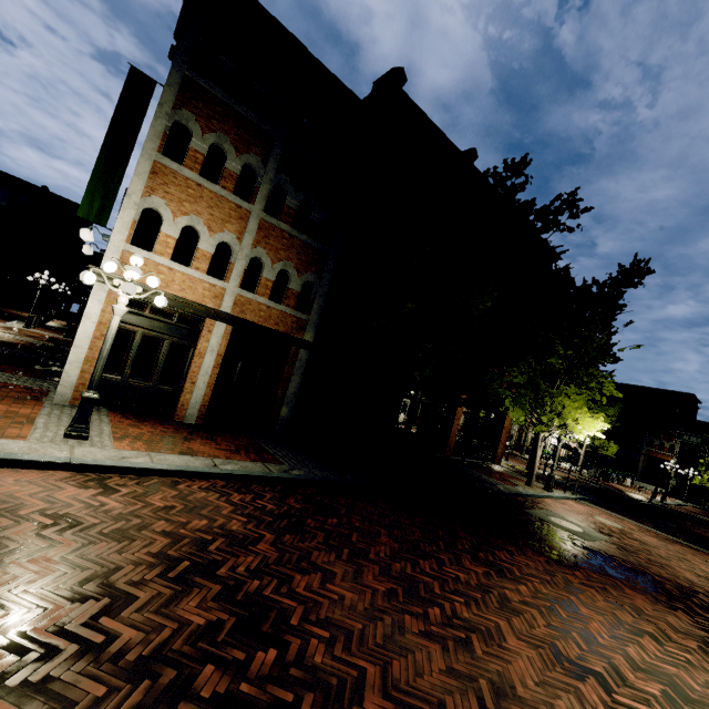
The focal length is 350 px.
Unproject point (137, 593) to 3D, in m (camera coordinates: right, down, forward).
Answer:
(-2.18, 2.40, 3.56)

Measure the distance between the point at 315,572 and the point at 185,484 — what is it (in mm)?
3031

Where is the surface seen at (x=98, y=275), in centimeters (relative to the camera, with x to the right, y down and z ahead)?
(-625, -193, 863)

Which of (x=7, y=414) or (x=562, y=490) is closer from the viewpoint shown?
(x=7, y=414)

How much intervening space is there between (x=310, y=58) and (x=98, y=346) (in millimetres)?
10583

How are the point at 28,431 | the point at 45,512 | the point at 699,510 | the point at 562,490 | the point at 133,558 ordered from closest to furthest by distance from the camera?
1. the point at 133,558
2. the point at 45,512
3. the point at 28,431
4. the point at 562,490
5. the point at 699,510

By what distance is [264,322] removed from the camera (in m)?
11.5

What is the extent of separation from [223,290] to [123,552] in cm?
784

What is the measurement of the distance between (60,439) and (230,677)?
567 centimetres

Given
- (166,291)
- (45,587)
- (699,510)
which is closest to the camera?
(45,587)

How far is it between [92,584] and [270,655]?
1.90 m

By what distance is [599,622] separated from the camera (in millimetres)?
5809

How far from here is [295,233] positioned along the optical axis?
11.7 metres

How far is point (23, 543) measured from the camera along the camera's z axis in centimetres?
379

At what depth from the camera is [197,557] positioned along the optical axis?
4.41 m

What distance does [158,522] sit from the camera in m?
4.95

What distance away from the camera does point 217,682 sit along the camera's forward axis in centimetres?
287

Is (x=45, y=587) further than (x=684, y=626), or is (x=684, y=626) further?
(x=684, y=626)

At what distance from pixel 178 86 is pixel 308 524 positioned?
11.1 metres

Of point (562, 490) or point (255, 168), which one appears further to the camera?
point (562, 490)

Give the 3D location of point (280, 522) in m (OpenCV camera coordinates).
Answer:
(-1.25, 2.86, 6.04)

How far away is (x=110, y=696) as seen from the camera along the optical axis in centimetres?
254

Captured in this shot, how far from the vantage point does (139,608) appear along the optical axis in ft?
11.1
